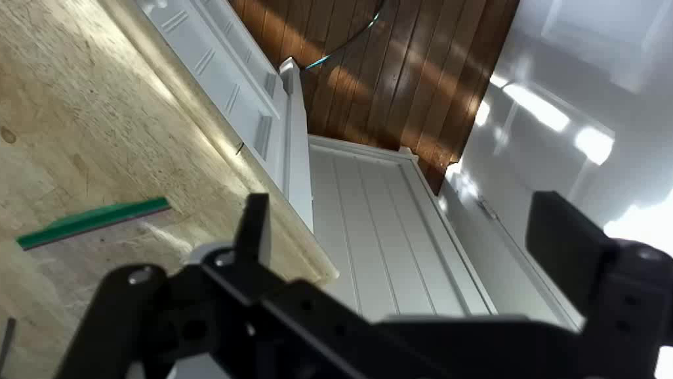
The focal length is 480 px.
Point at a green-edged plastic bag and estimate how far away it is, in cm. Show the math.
Location: (94, 222)
Opposite edges: (16, 241), (166, 198)
Apparent size = sqrt((166 - 16)^2 + (241 - 198)^2) = 156 px
Actual size: about 16.9 cm
Distance from the camera = focal length * actual size / apparent size = 480 * 16.9 / 156 = 52.0 cm
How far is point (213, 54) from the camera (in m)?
0.632
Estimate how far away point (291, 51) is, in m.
1.413
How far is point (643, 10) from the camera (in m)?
0.850
